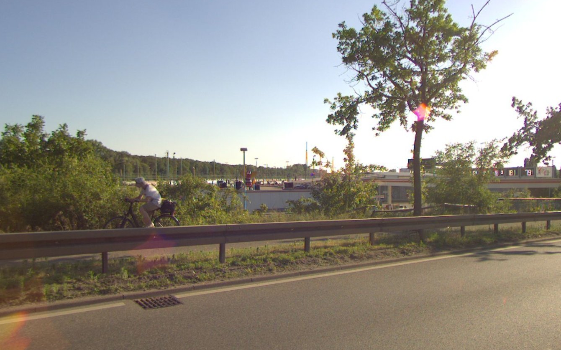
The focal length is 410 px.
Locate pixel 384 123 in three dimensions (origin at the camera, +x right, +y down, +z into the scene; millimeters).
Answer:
(3017, -1443, 12250)

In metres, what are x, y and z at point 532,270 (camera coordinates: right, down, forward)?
(4.75, 1.73, 7.91)

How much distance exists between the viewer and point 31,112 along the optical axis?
1253cm

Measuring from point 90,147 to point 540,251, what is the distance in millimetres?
12714

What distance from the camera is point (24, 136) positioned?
12.7 metres

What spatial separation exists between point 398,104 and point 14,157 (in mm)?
11079

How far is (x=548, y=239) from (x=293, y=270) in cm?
1004

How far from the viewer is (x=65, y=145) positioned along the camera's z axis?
12.2 metres

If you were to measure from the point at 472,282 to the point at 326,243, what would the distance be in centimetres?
343

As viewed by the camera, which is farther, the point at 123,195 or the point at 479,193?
the point at 479,193

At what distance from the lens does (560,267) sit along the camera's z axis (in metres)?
8.38

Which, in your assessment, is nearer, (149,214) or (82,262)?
(82,262)

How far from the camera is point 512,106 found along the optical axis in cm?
1924

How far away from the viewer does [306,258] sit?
7.55 metres

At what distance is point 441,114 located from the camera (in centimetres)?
1177

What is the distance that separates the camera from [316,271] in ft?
23.6

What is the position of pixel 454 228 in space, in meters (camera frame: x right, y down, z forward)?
(5.62, 1.67, 13.51)

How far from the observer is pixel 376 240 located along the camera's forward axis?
10.5 meters

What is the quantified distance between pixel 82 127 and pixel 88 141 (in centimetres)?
43

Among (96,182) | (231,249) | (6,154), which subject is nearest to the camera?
(231,249)

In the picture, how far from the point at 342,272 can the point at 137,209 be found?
469 cm

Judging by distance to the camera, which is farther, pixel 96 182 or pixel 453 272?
pixel 96 182

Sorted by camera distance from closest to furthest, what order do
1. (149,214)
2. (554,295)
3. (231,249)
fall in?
(554,295) → (231,249) → (149,214)
